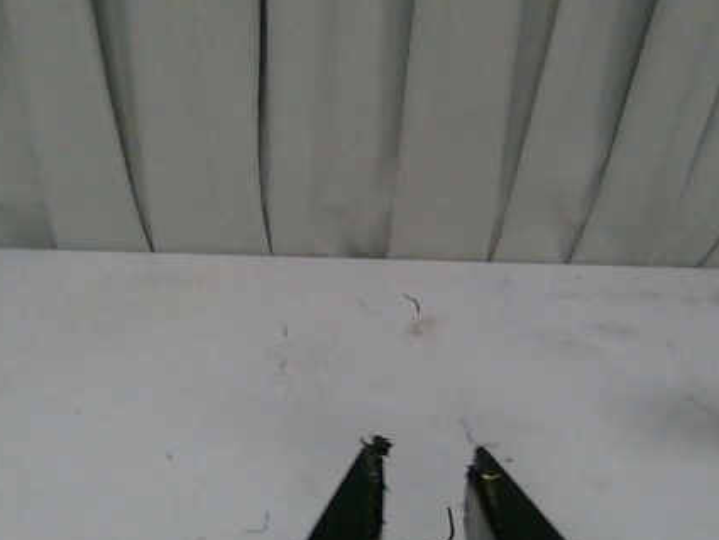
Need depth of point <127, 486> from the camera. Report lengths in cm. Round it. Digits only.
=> 42
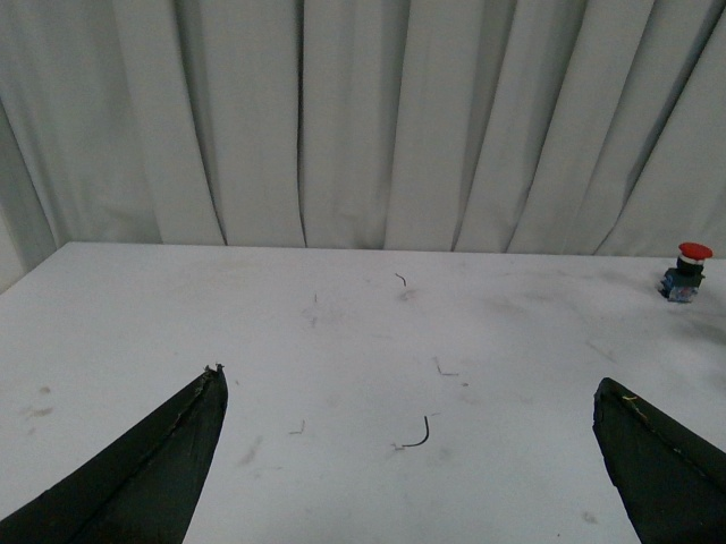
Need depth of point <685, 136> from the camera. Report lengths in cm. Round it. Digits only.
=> 58
